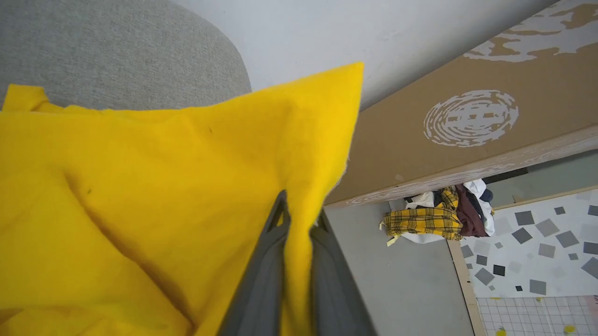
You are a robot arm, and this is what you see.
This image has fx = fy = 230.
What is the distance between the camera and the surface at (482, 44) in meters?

0.573

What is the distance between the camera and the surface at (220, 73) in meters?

0.287

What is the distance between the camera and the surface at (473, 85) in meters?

0.593

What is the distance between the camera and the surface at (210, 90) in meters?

0.262

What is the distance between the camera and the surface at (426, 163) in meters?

0.672

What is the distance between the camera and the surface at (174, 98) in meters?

0.225

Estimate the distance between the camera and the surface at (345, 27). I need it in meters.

0.478

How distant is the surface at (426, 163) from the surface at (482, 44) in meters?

0.334

